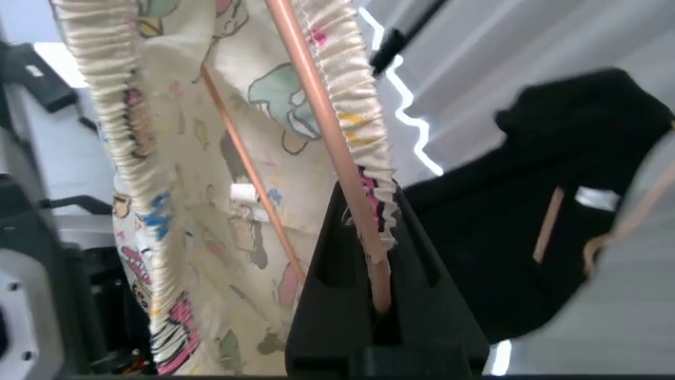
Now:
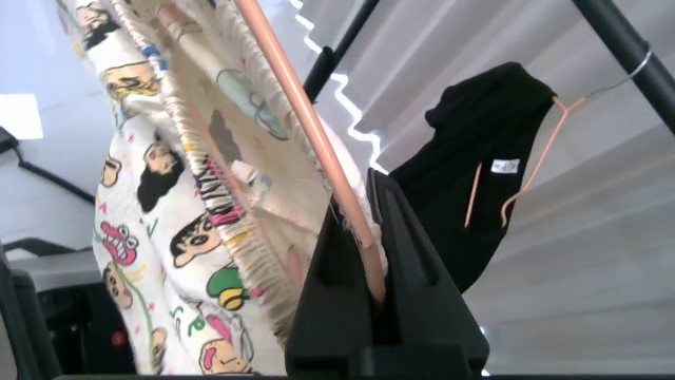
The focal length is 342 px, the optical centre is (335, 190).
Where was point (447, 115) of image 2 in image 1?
[523, 121]
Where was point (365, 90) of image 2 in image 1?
[419, 71]
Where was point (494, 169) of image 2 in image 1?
[579, 198]
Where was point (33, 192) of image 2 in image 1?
[89, 148]
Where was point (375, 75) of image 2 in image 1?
[436, 56]
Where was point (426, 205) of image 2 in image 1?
[487, 221]
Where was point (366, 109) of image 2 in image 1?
[418, 92]
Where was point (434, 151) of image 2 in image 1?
[500, 162]
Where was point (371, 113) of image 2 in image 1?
[424, 97]
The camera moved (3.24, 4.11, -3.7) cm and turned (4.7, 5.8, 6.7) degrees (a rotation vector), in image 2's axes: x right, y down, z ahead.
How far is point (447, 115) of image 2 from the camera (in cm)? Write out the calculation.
In image 1: (523, 121)
Lens distortion: small
Corrected for the turn = (523, 121) rotated by (-4.7, -5.8, -6.7) degrees = (471, 134)
Disparity in x = 471 - 447 = 24 px
Pixels from centre = 471 - 335 = 136 px
Depth = (focal length * move right - pixels from centre * move ahead) / disparity = (342 * 3.24 - 136 * (-3.7)) / 24 = (1108.08 - (-503.2)) / 24 = 1611.28 / 24 = 67.1 cm
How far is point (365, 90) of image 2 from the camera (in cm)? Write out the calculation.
In image 1: (419, 71)
Lens distortion: small
Corrected for the turn = (419, 71) rotated by (-4.7, -5.8, -6.7) degrees = (369, 97)
Disparity in y = 97 - 90 = 7 px, too small to triangulate
Depth ~ 160.3 cm
